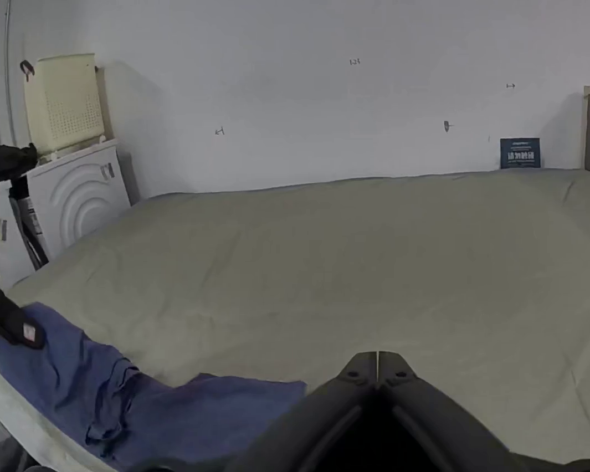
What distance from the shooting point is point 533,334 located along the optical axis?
32.6 centimetres

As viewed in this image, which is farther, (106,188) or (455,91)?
(106,188)

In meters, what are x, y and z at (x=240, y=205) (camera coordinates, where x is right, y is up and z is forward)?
(-0.199, 0.108, 1.141)

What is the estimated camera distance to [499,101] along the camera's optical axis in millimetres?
949

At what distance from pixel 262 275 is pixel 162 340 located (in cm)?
23.4

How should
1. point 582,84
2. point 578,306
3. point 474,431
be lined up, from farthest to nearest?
point 582,84
point 578,306
point 474,431

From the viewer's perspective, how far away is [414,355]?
367mm

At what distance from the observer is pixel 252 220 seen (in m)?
0.959

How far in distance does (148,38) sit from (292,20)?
2.546ft

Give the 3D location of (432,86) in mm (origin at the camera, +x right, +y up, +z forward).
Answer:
(497, 573, 1016)

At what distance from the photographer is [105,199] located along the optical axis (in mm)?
1413

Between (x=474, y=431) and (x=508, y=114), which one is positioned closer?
(x=474, y=431)

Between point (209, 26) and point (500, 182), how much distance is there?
1.358 metres

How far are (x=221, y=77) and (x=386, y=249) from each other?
1.091 m

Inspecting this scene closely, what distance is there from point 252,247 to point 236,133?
2.518 ft

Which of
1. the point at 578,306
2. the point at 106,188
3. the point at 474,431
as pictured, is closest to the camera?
the point at 474,431

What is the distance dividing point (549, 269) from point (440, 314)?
0.776ft

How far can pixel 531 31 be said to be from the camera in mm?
782

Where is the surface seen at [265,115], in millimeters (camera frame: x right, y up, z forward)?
(-143, 500, 1277)

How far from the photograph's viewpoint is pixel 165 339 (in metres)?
0.498

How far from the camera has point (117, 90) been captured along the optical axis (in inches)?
58.01

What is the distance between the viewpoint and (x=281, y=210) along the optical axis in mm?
1004
